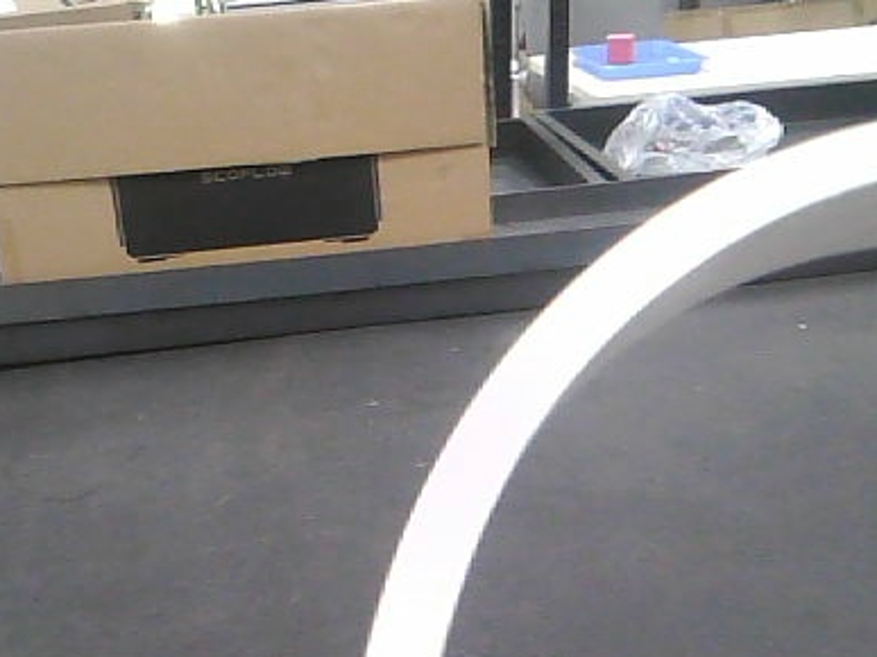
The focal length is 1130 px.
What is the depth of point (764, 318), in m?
1.043
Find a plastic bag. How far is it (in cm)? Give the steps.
Pixel: (671, 137)
Opposite edges: (612, 134), (780, 134)
Apparent span = 780 - 612 = 168 px
Actual span ~ 25.9 cm
Distance = focal length * actual span / apparent span = 1130 * 25.9 / 168 = 174.2 cm
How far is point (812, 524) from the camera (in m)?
0.735
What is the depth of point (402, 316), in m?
1.085
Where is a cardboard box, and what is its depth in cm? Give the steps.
Pixel: (243, 137)
Opposite edges: (220, 16), (241, 262)
Apparent span = sqrt((241 - 220)**2 + (262 - 16)**2) = 247 px
Actual span ~ 21.6 cm
Distance = focal length * actual span / apparent span = 1130 * 21.6 / 247 = 98.8 cm
